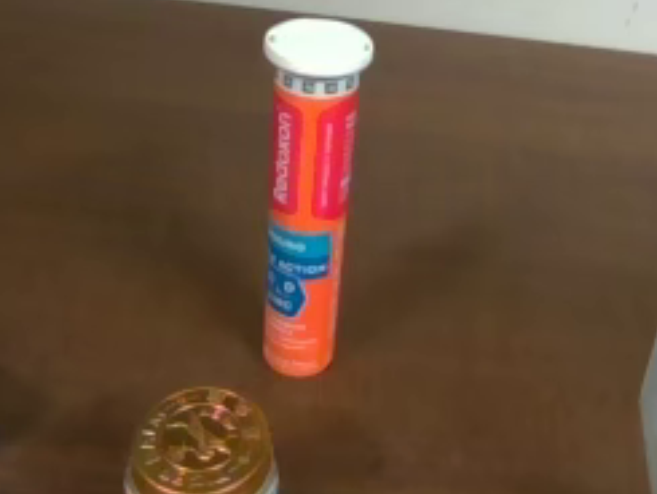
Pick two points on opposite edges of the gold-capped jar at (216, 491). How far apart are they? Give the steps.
True size ≈ 4.2 cm
Edges: (124, 491), (277, 491)
Size in pixels = 277 - 124 = 153 px
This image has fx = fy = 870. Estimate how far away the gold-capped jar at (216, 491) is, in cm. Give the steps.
Distance = focal length × true size / size in pixels = 870 × 4.2 / 153 = 23.9 cm
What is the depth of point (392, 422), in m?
0.319
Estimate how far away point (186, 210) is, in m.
0.422
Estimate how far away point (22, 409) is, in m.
0.309
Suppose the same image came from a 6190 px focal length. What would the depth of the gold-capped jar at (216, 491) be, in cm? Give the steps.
Distance = focal length × true size / size in pixels = 6190 × 4.2 / 153 = 169.9 cm
